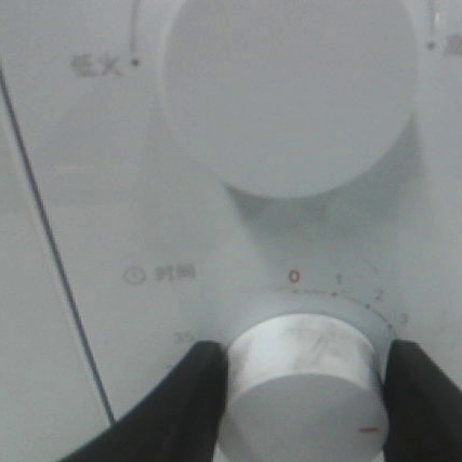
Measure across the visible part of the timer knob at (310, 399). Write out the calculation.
Real size ~ 3.0 cm
Edge pixels: (227, 399), (382, 399)
Size in the image = 382 - 227 = 155 px
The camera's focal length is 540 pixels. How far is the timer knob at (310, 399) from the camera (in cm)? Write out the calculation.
Depth = focal length * real size / size in the image = 540 * 3.0 / 155 = 10.5 cm
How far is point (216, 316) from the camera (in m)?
0.111
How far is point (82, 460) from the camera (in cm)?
6.9
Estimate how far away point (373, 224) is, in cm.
10.3
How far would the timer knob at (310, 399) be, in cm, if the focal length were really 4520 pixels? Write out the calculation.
Depth = focal length * real size / size in the image = 4520 * 3.0 / 155 = 87.5 cm
